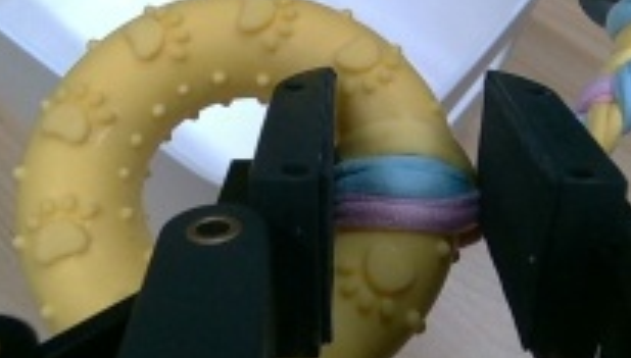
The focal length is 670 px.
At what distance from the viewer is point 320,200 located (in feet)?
0.25

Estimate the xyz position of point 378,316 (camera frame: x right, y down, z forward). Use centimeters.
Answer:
(0.9, 1.9, 9.4)

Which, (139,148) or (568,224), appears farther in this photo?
(139,148)

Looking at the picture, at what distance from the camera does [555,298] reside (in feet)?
0.26

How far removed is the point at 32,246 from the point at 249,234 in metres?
0.04

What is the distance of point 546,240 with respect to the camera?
0.07m

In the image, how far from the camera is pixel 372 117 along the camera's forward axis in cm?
10.3

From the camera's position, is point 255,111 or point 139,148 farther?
point 255,111

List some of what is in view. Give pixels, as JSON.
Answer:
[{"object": "yellow ring toy", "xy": [166, 117]}]

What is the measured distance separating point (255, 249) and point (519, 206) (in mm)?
35

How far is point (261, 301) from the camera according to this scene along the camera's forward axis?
0.204 feet

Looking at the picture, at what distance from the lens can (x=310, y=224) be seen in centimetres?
7.6

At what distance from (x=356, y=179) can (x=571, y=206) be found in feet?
0.11

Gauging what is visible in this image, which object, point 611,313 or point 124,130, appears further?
point 124,130

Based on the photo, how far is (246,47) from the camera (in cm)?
10.9

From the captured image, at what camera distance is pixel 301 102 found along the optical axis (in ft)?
0.30

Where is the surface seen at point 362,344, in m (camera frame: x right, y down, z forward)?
(0.007, 0.022, 0.094)

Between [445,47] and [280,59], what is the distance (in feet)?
0.78
